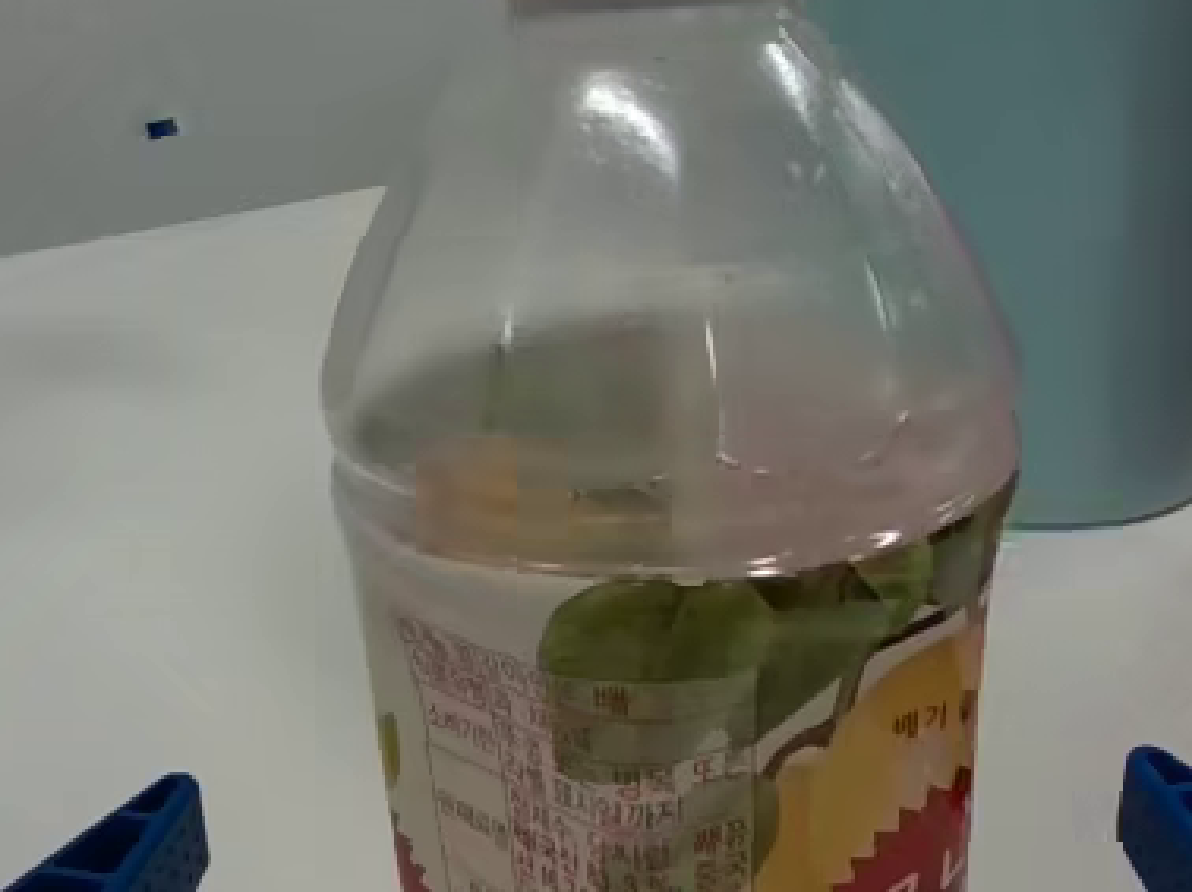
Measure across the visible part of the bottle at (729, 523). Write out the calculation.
Real span ≈ 5.9 cm
Edge pixels: (342, 523), (1001, 523)
Span in the image = 1001 - 342 = 659 px
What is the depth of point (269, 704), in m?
0.33
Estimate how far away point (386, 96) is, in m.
1.46
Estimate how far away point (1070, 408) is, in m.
0.38
